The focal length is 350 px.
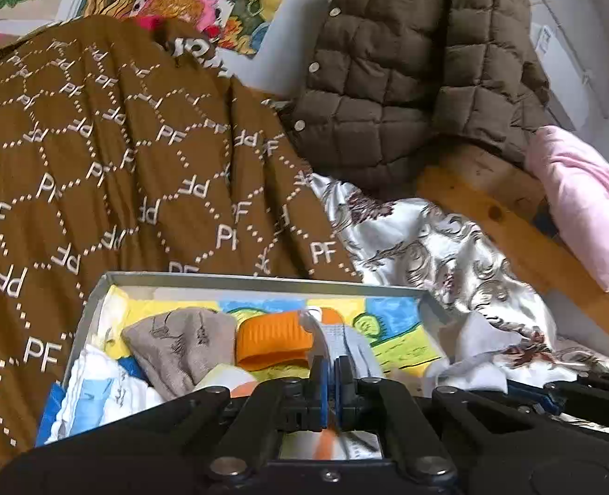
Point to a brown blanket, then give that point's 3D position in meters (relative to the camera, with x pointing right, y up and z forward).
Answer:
[93,169], at (-0.238, 0.093, 0.334)

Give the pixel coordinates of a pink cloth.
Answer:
(593, 211)

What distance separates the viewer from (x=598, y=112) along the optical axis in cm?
180.7

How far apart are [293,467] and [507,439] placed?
0.154 feet

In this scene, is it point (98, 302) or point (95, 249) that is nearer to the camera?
point (98, 302)

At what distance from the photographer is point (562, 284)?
0.395 meters

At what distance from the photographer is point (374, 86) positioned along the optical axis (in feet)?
2.074

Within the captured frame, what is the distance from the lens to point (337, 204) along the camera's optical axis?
60.9 centimetres

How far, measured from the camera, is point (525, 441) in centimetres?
5.6

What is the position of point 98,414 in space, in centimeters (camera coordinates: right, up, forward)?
(-12.0, -9.0, 15.6)

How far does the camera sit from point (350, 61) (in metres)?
0.641

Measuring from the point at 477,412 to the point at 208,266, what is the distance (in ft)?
1.015

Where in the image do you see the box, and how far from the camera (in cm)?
(252, 280), 34.2 cm

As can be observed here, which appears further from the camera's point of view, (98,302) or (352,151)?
(352,151)

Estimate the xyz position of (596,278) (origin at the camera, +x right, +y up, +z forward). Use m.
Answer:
(0.387, -0.031, 0.344)

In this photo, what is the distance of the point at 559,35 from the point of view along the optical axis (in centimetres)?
124.9

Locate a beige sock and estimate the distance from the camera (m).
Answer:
(178, 346), 0.239 m

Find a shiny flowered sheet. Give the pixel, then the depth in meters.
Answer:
[425,249], 0.464 meters

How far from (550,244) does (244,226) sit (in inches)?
16.86

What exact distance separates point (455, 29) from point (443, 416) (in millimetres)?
669

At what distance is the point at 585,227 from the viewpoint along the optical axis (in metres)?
0.359

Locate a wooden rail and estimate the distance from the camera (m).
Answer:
[514,229], 0.473 m
